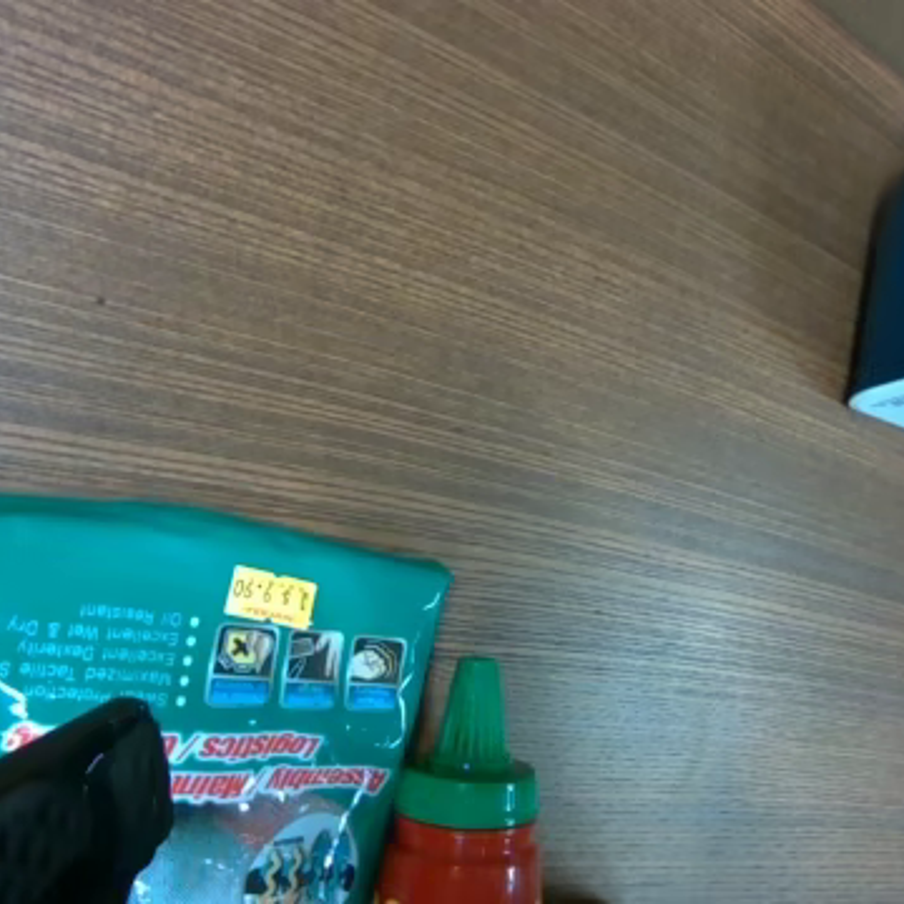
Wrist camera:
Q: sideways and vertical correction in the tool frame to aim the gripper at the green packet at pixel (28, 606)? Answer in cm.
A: left: 11.6, down: 3.7
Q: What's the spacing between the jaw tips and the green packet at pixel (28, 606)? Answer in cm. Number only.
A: 14.3
